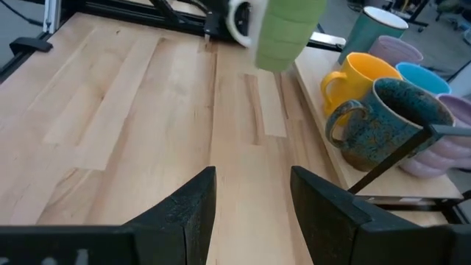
(1) Which side of the image is free of the handle at (352, 105), right or left?
Solution: left
(2) Are both of these false from the camera's view: 'the handle at (352, 105) is right of the gripper' and 'the gripper is left of the handle at (352, 105)'?
Solution: no
